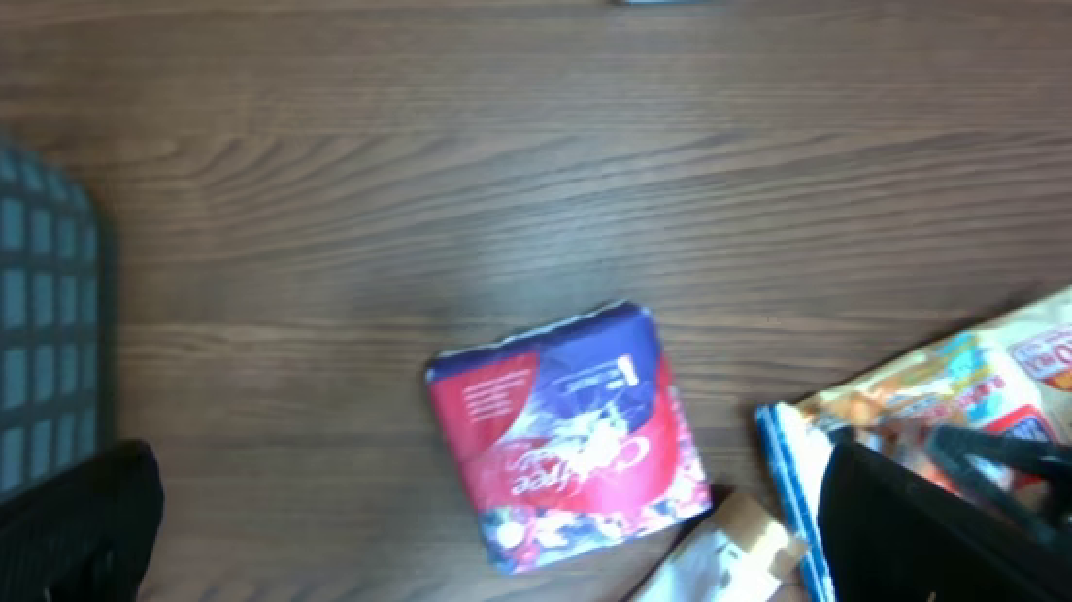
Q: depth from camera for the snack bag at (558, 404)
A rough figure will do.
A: Estimated at 35 cm.
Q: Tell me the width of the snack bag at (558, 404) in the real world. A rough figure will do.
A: Best guess: 13 cm.
